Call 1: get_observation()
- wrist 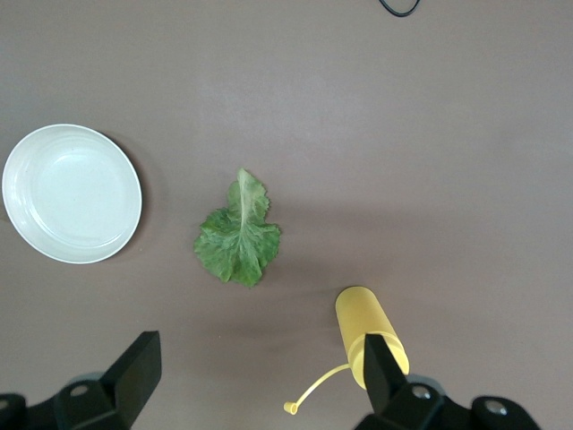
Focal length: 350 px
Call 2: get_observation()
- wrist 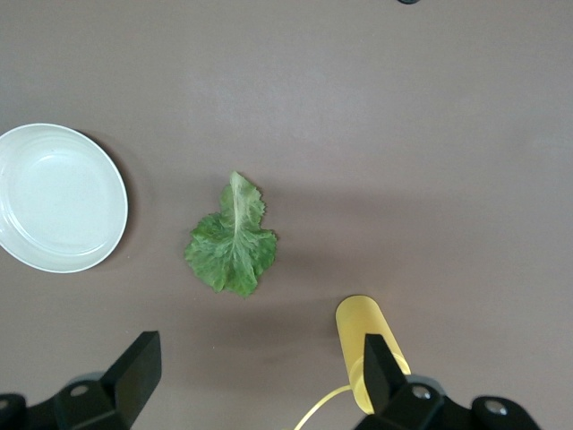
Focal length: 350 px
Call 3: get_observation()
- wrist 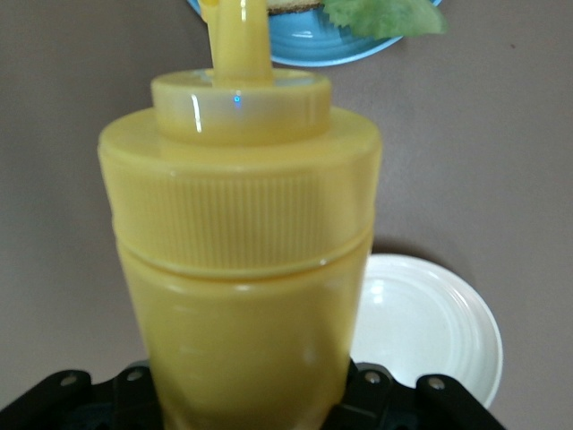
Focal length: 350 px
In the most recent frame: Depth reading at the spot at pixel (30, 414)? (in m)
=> Approx. 0.092 m.
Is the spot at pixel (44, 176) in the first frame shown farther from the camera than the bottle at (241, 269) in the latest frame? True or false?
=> True.
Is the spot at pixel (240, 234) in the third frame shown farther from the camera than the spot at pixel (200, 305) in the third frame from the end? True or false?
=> False.
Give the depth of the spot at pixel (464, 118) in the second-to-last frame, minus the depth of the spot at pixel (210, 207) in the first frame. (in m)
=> -0.068 m.
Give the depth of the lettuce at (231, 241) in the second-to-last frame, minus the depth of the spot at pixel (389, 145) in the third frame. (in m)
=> 0.203 m.
